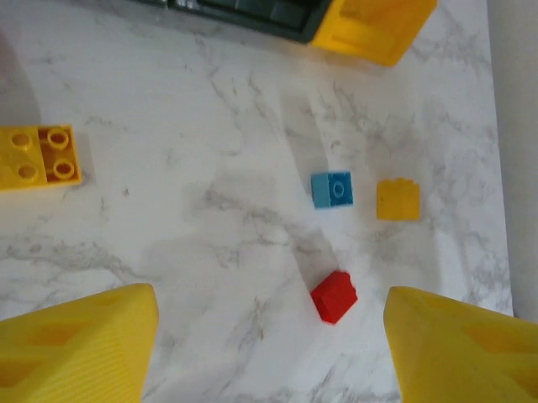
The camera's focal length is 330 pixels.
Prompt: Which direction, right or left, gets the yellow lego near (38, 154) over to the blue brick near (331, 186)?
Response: right

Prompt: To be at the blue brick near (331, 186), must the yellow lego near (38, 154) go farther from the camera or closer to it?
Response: farther

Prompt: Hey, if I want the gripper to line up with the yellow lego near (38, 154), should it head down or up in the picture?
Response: up

